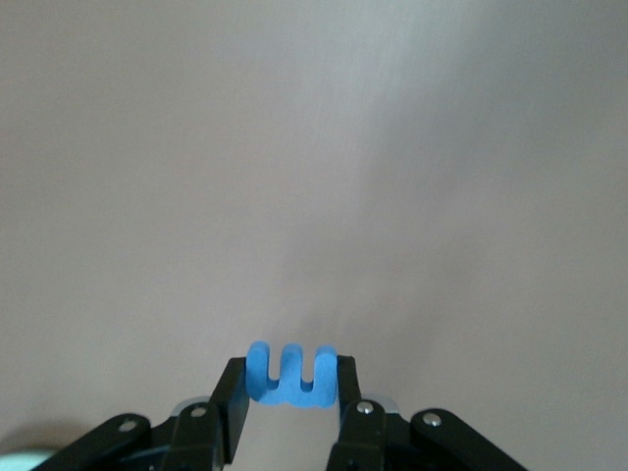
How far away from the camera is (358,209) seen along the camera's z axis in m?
0.27

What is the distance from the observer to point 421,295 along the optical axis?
0.27 metres

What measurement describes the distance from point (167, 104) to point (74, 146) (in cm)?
8.3

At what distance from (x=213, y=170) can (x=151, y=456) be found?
208 mm

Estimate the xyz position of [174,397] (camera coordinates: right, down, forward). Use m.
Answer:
(-0.117, 0.132, 0.310)

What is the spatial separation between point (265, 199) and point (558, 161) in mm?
201

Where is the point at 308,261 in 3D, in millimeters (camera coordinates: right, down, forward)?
(-6, 18, 279)

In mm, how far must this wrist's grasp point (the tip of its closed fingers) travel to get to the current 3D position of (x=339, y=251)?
125

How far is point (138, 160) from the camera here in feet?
0.93

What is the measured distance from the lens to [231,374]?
0.14 meters

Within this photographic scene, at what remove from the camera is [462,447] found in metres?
0.10

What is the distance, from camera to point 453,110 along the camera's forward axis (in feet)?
0.83

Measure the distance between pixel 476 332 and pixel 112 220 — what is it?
0.29 metres

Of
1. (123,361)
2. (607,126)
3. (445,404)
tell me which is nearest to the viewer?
(607,126)

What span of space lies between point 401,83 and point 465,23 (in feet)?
0.18

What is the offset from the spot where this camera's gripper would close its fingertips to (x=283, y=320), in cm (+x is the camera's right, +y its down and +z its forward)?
(-1.4, 0.4, 12.5)

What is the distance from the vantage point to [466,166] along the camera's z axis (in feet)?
0.84

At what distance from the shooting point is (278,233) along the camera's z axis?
27.9 centimetres

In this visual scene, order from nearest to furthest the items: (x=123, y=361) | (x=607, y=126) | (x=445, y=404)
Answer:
(x=607, y=126) → (x=445, y=404) → (x=123, y=361)

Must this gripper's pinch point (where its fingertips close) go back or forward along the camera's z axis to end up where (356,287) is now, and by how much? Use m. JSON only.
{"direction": "forward", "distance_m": 0.114}

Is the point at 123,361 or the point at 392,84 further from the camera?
the point at 123,361

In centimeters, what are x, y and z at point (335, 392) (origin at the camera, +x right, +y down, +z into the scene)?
(0.7, 6.1, 14.9)

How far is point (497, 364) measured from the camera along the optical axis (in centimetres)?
27.3

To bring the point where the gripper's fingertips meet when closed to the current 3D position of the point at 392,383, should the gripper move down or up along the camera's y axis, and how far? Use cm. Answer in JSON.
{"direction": "down", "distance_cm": 5.0}

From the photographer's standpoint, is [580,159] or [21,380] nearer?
[580,159]

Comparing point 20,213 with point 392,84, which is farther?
point 20,213

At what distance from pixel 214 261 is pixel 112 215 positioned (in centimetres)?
8.8
